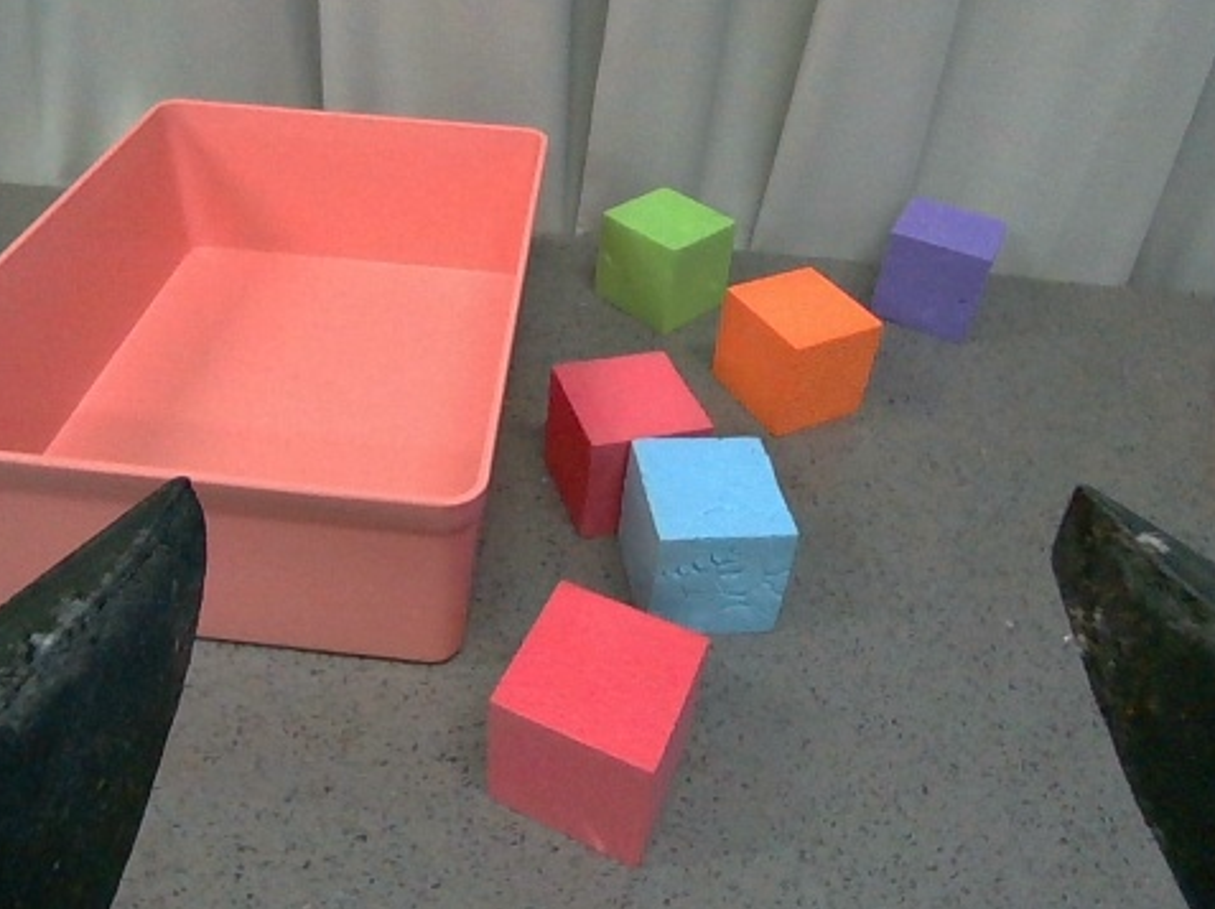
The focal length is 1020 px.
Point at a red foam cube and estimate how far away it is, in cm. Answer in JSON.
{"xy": [589, 719], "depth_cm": 33.2}
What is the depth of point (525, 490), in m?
0.506
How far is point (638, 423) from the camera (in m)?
0.458
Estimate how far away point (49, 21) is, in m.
0.698
